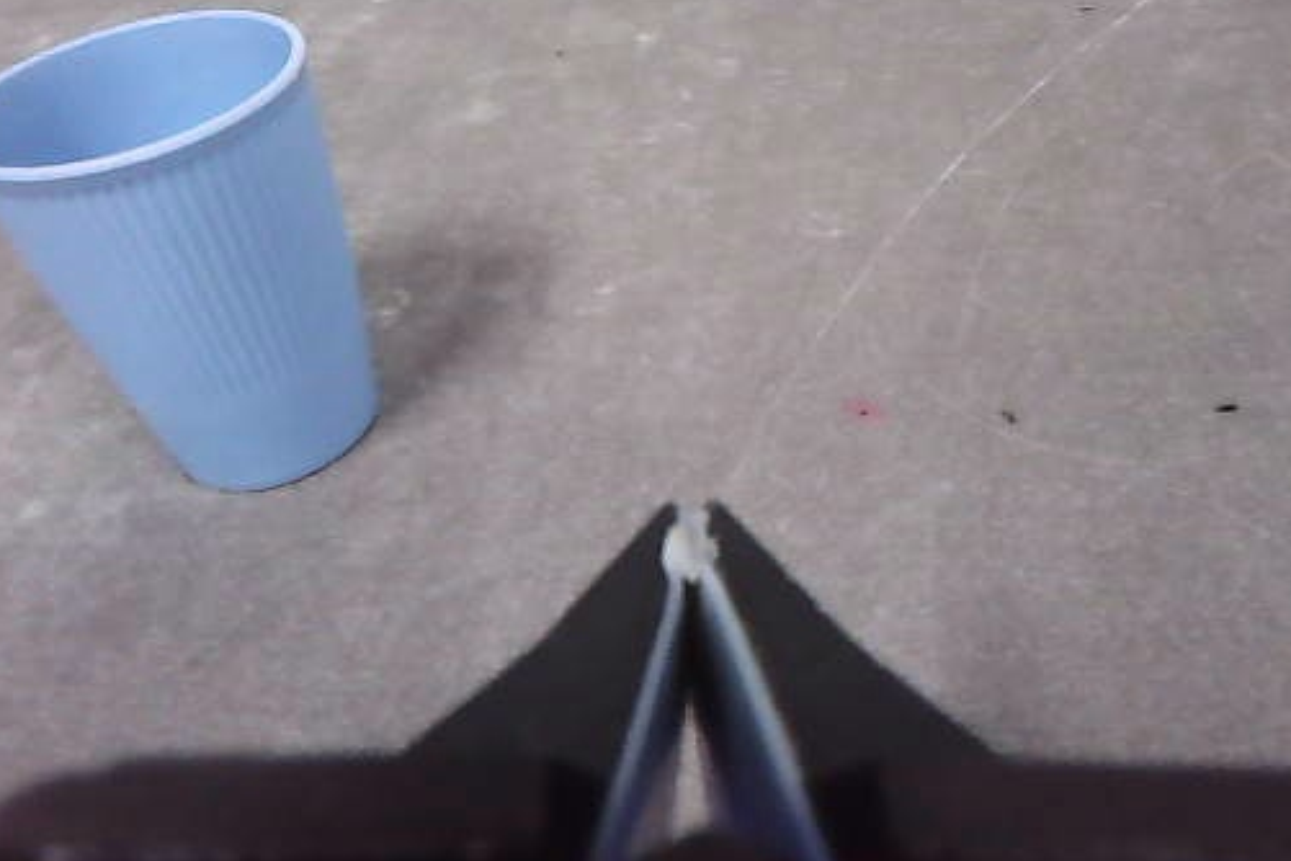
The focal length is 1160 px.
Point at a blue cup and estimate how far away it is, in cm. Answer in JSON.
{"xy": [148, 158], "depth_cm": 24.4}
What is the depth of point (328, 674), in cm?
26.2
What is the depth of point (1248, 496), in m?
0.266
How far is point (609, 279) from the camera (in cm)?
36.9
